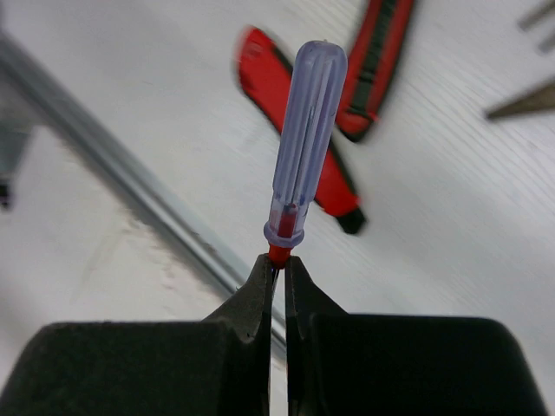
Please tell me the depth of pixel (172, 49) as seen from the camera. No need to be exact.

Close to 0.27 m.

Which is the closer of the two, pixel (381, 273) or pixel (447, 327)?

Pixel (447, 327) is the nearer one.

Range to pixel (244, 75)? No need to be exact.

It's roughly 0.24 m from the lens.

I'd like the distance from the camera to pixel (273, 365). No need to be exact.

About 0.29 m.

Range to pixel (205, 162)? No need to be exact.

It's roughly 0.28 m from the lens.

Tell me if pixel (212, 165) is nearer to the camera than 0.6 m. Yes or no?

Yes

